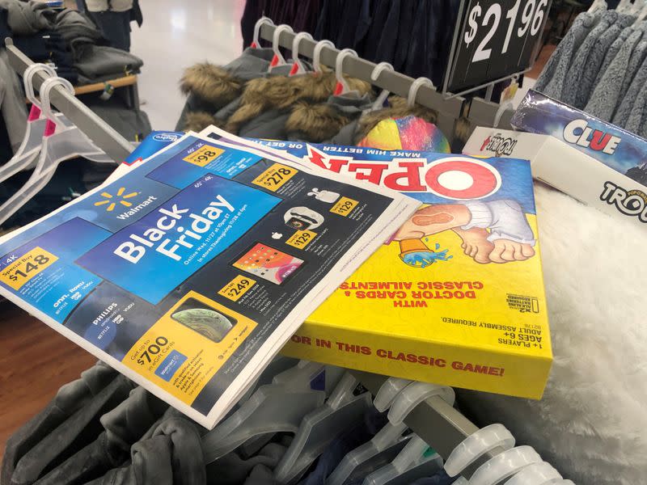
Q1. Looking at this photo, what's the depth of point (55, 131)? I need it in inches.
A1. 55.8 inches.

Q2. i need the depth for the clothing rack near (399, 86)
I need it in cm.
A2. 123.5 centimetres.

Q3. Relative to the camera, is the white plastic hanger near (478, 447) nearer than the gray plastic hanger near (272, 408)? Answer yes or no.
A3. Yes.

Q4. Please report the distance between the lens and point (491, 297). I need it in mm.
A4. 587 millimetres.

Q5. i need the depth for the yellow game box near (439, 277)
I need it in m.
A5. 0.609 metres.

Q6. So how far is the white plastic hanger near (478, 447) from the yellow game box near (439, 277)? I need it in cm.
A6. 15.2 centimetres.

